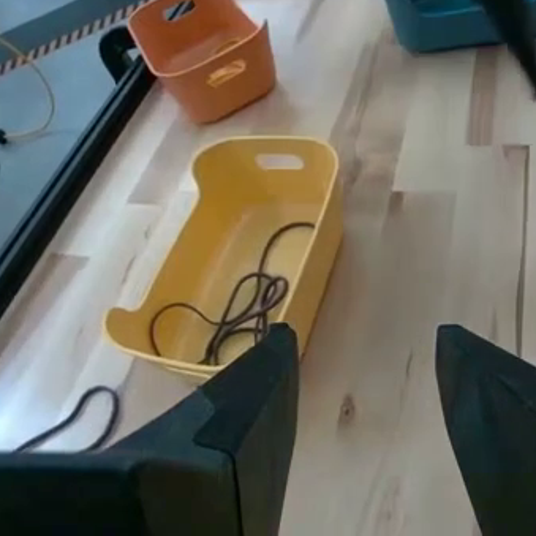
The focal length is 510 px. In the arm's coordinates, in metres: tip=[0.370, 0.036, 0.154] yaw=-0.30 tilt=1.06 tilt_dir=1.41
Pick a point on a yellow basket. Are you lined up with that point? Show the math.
Yellow basket: pixel (233, 268)
Where the gripper would land if it went straight down: (430, 519)
Error right in the picture ≈ -0.109 m
Error up in the picture ≈ 0.156 m
Picture right, in the arm's axes = (cos(yaw), sin(yaw)) = (cos(-0.30), sin(-0.30)) = (0.955, -0.296)
Picture up, in the arm's axes = (-sin(yaw), cos(yaw)) = (0.296, 0.955)
Move = error right × picture right + error up × picture up = -0.109 × (0.955, -0.296) + 0.156 × (0.296, 0.955) = (-0.058, 0.181) m
Goal = tip + move = (0.370, 0.036) + (-0.058, 0.181) = (0.312, 0.217) m
Length of the move = √((-0.058)² + 0.181²) = 0.190 m
Lined up (within 0.02 m)? 0.190 ≥ 0.02, so no
